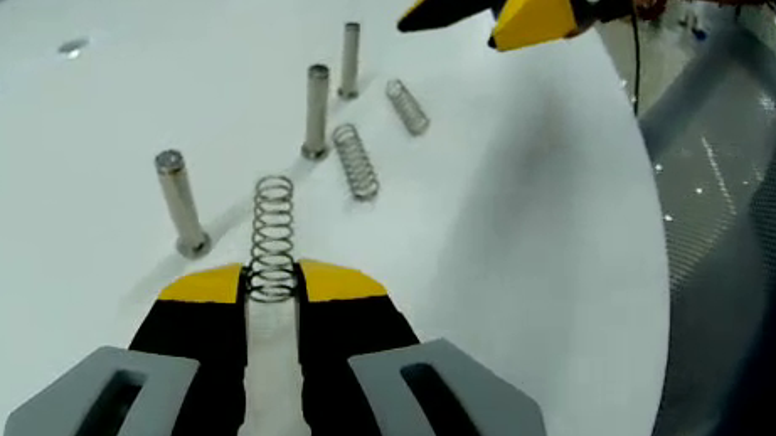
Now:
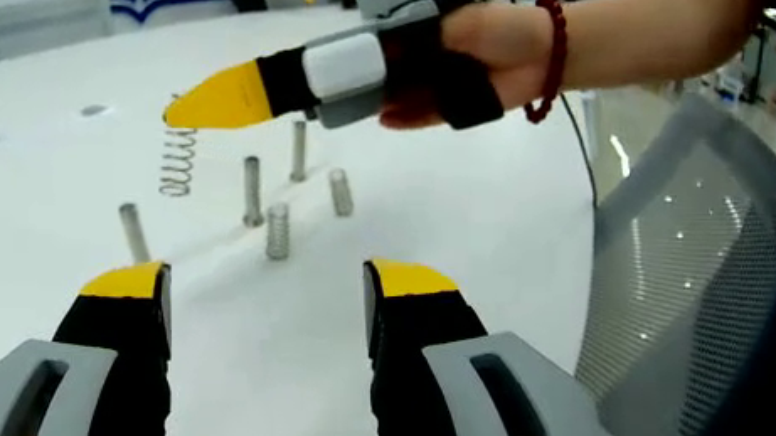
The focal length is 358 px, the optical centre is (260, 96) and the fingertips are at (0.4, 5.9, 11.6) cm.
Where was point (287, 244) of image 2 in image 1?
[373, 178]
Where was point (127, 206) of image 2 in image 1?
[164, 154]
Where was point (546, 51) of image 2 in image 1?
out of view
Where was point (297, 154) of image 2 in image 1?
[346, 66]
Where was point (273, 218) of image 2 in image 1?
[342, 146]
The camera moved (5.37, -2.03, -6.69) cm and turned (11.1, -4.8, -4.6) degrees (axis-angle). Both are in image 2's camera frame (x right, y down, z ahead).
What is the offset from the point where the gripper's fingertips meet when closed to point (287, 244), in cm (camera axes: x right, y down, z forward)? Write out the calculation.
Match in image 1: (373, 178)
Lens distortion: small
Without the rotation = (373, 178) rotated by (-11.1, 4.8, 4.6) degrees = (406, 271)
Shift in x = 406 - 287 = 119 px
Pixels from centre = 406 - 260 = 146 px
Depth = (focal length * move right - pixels from centre * move ahead) / shift = (358 * 5.37 - 146 * (-6.69)) / 119 = (1922.46 - (-976.74)) / 119 = 2899.2 / 119 = 24.4 cm
Right of the camera ~ 2.0 cm
Down from the camera ~ 10.8 cm
Offset = (right, down, depth) - fingertips = (2.0, 10.8, 24.4) - (0.4, 5.9, 11.6) = (1.6, 4.9, 12.8) cm
Between the fingers? no
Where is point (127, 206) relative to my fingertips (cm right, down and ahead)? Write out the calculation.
Match in image 1: (164, 154)
Lens distortion: too large to triangulate
Estimated depth ~ 20.1 cm
Right of the camera ~ -8.2 cm
Down from the camera ~ 6.7 cm
Offset = (right, down, depth) - fingertips = (-8.2, 6.7, 20.1) - (0.4, 5.9, 11.6) = (-8.6, 0.8, 8.5) cm
Between the fingers? no
